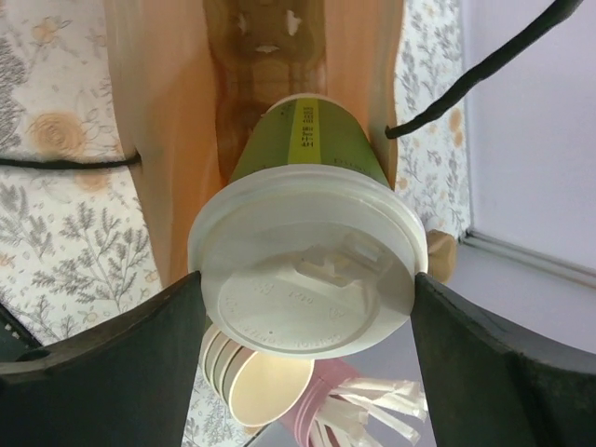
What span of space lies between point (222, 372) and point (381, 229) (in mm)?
260

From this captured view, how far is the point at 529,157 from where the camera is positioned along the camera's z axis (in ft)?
2.29

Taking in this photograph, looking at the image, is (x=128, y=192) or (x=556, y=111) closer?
(x=128, y=192)

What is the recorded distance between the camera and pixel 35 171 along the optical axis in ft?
1.10

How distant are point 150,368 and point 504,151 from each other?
0.78 metres

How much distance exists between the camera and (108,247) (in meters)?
0.39

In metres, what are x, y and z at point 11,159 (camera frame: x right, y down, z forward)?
(-0.226, -0.050, 0.322)

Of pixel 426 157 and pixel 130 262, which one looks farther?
pixel 426 157

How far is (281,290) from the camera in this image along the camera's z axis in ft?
0.43

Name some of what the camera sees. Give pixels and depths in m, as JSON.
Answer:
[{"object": "lidded takeout coffee", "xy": [311, 140], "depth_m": 0.150}]

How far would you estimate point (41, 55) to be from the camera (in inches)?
12.41

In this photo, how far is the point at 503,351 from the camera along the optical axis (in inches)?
2.90

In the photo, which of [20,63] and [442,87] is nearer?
[20,63]

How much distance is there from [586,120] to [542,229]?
236 millimetres

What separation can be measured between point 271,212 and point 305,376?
0.30m

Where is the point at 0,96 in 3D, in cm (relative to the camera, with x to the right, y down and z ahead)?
(-22.4, -9.5, 30.7)

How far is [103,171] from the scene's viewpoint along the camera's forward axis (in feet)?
1.21

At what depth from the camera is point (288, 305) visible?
13.4cm
